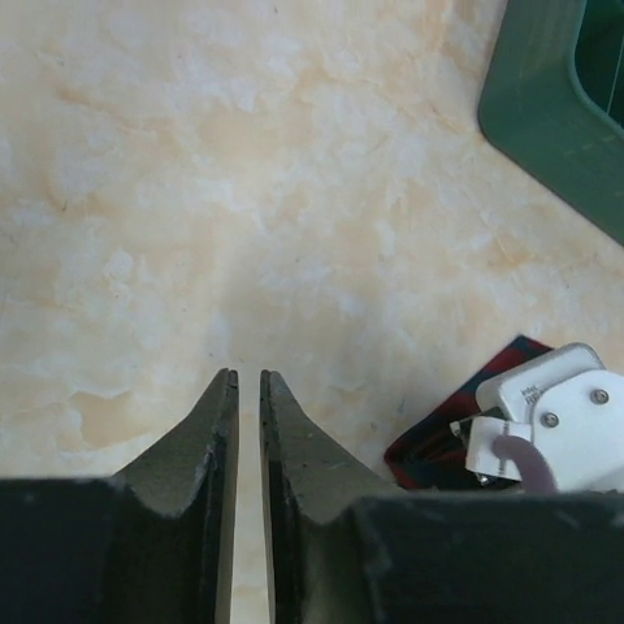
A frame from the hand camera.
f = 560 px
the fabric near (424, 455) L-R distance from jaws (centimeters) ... 11.1 right
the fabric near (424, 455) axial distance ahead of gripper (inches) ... 3.1
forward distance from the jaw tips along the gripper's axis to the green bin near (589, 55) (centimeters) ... 33.3
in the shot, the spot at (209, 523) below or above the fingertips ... below
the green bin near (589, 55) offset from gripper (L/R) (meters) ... 0.254 right
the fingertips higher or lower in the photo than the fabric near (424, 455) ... higher
